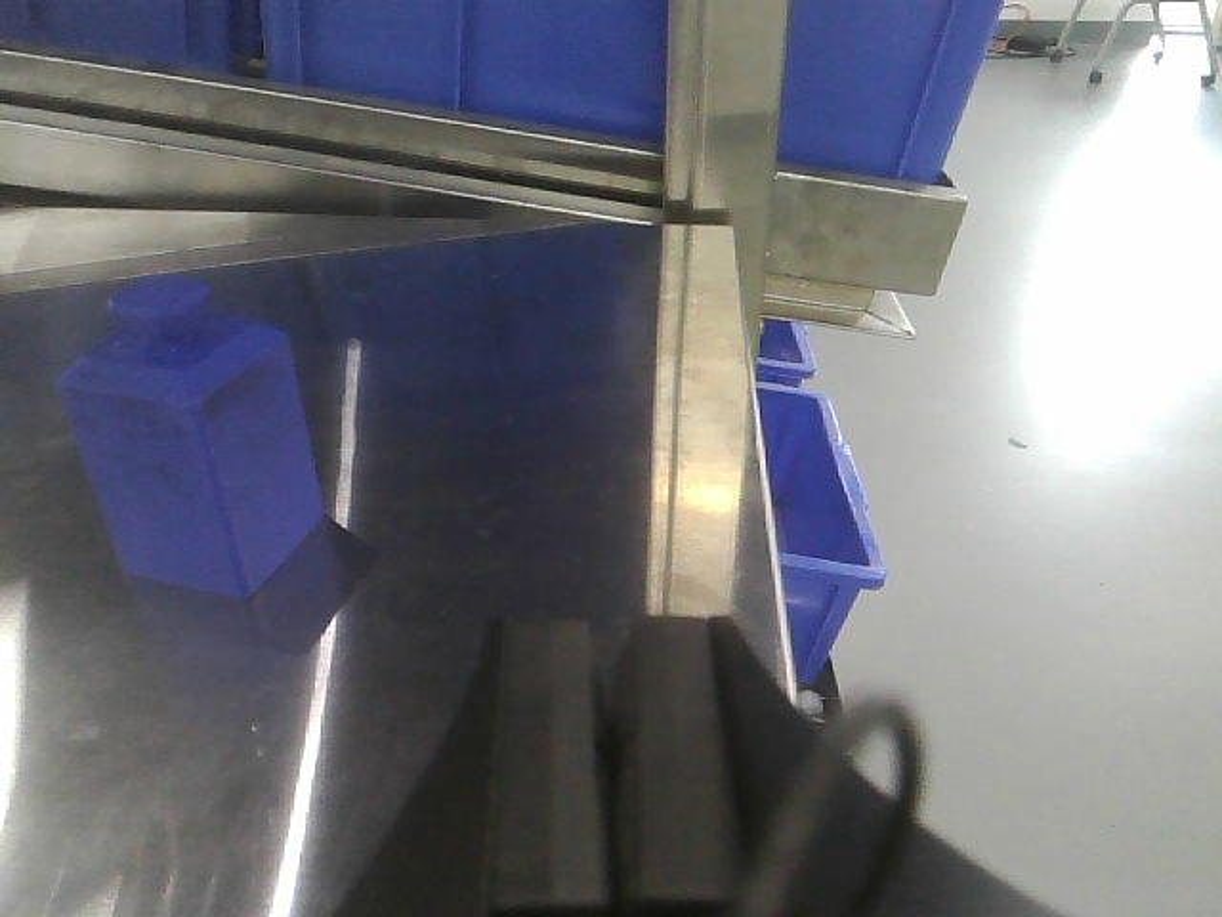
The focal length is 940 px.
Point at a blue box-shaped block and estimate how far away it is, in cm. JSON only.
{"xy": [184, 402], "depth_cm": 24.7}
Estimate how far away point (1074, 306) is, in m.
2.51
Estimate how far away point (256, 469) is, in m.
0.28
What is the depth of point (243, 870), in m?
0.21
